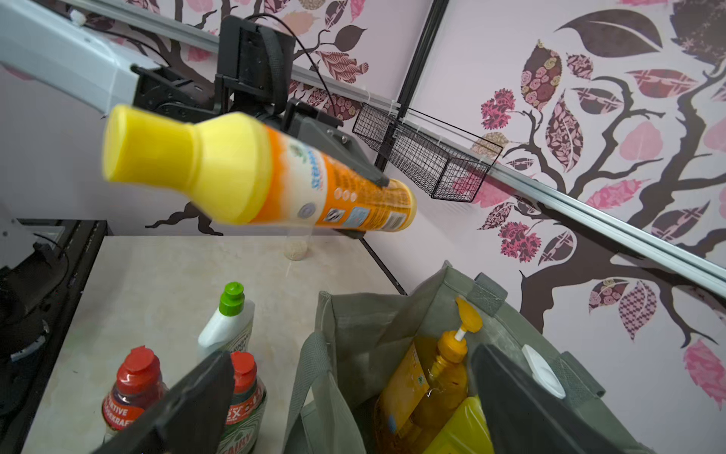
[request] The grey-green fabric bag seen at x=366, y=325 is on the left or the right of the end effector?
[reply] right
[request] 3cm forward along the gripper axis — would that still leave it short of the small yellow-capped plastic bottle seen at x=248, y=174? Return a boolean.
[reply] true
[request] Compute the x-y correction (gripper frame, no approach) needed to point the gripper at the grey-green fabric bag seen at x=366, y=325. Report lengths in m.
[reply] right: 0.015m / down: 0.170m
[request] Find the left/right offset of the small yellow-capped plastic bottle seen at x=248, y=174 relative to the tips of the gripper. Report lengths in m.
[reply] left: 0.049m
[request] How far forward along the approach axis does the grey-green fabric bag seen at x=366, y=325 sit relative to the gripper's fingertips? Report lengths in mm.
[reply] 170mm
